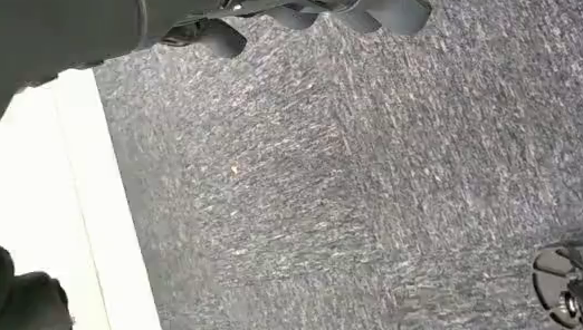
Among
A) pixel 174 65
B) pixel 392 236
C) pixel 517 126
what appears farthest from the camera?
pixel 174 65

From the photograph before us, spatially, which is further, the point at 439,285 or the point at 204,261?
the point at 204,261

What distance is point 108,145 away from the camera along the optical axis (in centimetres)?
124.4

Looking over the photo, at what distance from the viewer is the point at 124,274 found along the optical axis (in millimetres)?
1198

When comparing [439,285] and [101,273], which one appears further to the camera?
[101,273]

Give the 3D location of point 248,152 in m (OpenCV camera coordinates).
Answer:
(-0.076, -0.024, 0.857)

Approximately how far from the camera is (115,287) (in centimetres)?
118.0

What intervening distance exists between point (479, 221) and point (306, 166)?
285mm

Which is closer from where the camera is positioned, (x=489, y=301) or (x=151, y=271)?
(x=489, y=301)

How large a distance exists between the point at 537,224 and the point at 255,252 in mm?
505

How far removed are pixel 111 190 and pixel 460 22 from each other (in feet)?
3.165

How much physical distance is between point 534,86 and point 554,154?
0.249 ft

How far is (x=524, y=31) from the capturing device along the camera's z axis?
50.3 cm

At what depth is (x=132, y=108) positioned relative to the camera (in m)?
1.142

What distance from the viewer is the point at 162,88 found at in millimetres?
1033

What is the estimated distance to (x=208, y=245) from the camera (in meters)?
0.993

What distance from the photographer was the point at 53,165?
1.154m

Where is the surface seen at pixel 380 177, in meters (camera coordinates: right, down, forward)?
(0.124, 0.017, 0.666)

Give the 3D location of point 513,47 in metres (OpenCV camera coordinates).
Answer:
(0.244, -0.130, 0.514)

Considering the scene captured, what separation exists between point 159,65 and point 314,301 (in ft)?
1.950

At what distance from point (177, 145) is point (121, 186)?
305 millimetres

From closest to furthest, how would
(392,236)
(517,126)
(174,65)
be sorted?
(517,126)
(392,236)
(174,65)

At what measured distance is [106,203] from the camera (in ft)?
3.970
